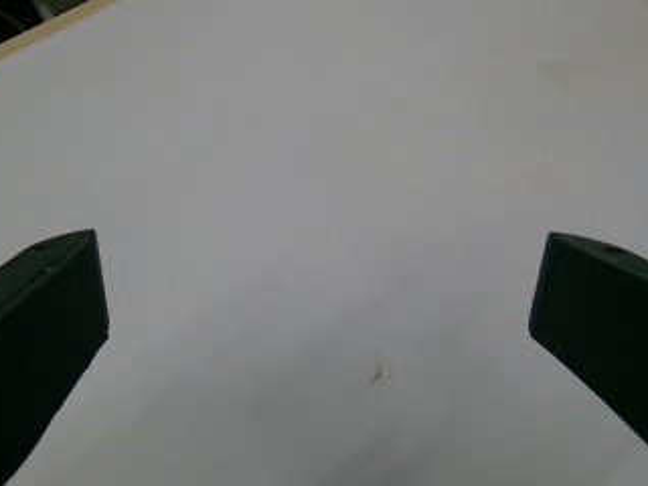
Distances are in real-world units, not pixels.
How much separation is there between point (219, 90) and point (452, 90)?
14.3 cm

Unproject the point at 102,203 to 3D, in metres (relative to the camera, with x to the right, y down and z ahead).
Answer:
(-0.122, -0.022, 0.232)

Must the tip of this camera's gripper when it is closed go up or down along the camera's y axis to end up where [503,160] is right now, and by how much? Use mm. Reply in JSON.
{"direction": "up", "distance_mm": 41}

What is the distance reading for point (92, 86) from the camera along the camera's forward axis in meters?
0.306

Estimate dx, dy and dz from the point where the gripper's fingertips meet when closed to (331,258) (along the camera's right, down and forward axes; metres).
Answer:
(0.003, 0.005, 0.083)

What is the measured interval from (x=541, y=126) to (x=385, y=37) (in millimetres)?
122

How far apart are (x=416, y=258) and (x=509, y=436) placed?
7.4 centimetres

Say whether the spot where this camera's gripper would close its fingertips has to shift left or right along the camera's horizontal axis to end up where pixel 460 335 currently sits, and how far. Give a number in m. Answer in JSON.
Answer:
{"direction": "right", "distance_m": 0.051}

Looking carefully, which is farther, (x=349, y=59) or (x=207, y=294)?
(x=349, y=59)

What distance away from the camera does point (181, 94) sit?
0.936 feet

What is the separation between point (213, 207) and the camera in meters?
0.221

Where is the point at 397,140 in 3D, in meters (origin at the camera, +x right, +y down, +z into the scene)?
(0.038, -0.053, 0.234)

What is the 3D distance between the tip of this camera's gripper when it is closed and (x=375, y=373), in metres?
0.072

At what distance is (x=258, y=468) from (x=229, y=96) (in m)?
0.216

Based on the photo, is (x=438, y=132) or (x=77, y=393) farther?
(x=438, y=132)

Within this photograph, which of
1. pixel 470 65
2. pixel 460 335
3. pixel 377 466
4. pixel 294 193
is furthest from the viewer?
pixel 470 65

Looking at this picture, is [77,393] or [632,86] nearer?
[77,393]

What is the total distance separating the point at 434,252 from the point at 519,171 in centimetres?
6.1

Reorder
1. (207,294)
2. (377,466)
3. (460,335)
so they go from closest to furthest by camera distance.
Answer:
(377,466)
(460,335)
(207,294)

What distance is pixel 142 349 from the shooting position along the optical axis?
0.179 metres

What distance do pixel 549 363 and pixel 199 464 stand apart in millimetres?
128

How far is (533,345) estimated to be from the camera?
165 mm

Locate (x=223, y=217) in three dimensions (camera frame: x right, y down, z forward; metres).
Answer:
(-0.050, -0.013, 0.216)

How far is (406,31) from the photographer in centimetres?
29.5

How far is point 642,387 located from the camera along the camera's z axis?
3.02 inches

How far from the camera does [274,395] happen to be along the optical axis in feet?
0.534

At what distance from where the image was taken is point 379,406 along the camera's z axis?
15.7 cm
